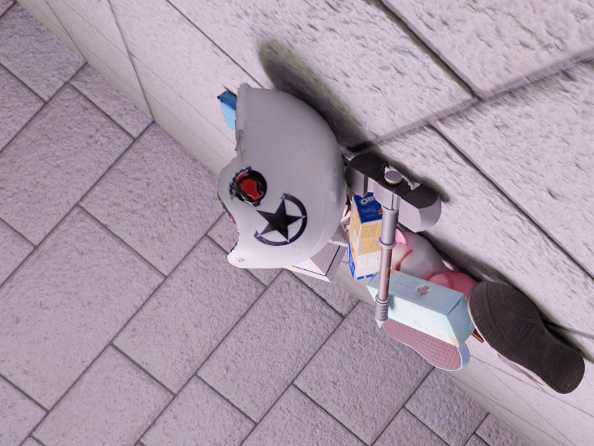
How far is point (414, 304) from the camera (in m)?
1.02
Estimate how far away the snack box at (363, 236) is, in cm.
109.1
